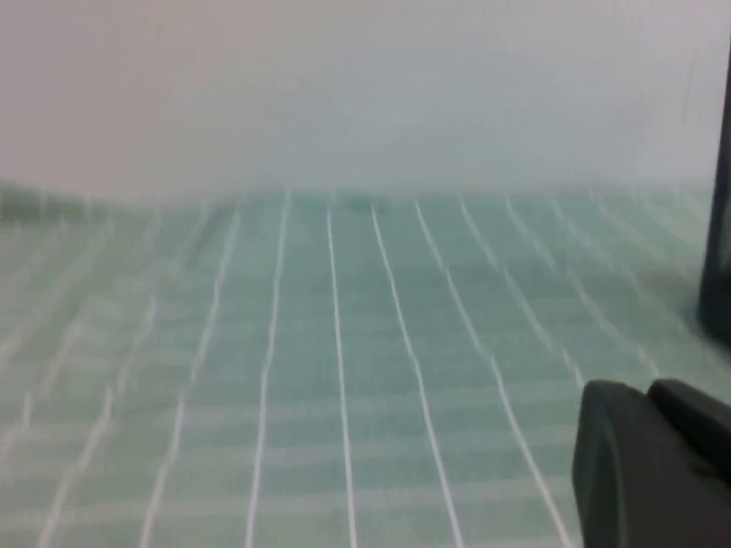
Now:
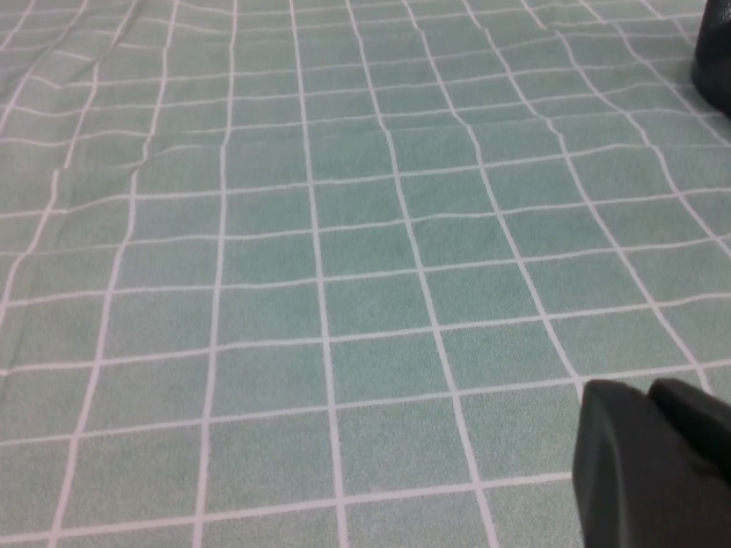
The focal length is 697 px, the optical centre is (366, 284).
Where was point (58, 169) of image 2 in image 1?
[112, 390]
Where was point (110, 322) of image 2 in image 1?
[148, 542]
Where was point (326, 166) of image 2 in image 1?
[357, 388]
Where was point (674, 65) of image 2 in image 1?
[681, 303]
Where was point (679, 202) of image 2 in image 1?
hidden
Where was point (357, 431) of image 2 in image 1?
out of view
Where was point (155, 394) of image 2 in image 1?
out of view
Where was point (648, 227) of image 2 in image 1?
hidden
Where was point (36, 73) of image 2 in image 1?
[101, 302]
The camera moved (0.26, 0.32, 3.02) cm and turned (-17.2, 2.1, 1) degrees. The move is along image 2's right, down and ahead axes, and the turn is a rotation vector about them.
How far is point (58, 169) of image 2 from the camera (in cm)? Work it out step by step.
Same point in image 1: (112, 390)
Lens distortion: small
With the camera's turn undone = (112, 390) rotated by (17.2, -2.1, -1) degrees = (83, 184)
Shift in x = 83 − 58 = 25 px
Pixels from centre = 83 − 366 = -283 px
Depth = (focal length × move right − pixels from centre × move ahead) / shift = (697 × 0.26 − (-283) × 3.02) / 25 = (181.22 − (-854.66)) / 25 = 1035.88 / 25 = 41.4 cm
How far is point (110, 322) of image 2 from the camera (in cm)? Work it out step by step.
Same point in image 1: (148, 542)
Lens distortion: small
With the camera's turn undone = (148, 542) rotated by (17.2, -2.1, -1) degrees = (137, 327)
Shift in x = 137 − 110 = 27 px
Pixels from centre = 137 − 366 = -229 px
Depth = (focal length × move right − pixels from centre × move ahead) / shift = (697 × 0.26 − (-229) × 3.02) / 27 = (181.22 − (-691.58)) / 27 = 872.8 / 27 = 32.3 cm
